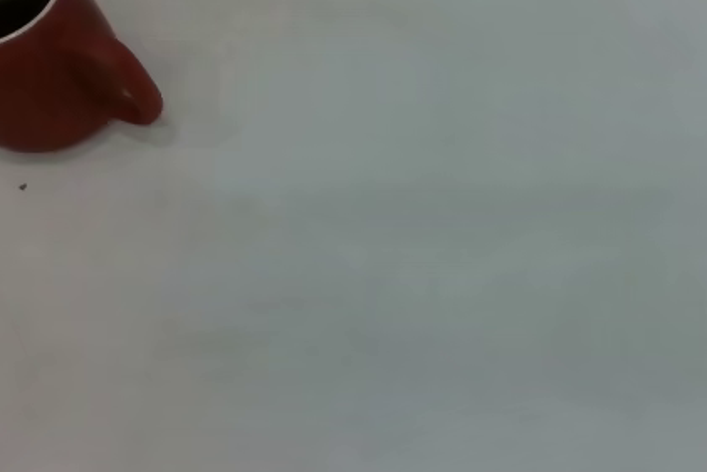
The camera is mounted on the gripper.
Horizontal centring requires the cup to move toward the right.
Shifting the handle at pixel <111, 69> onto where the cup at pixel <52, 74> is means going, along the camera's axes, 3.0 centimeters to the left, 0.3 centimeters down and 0.0 centimeters back.
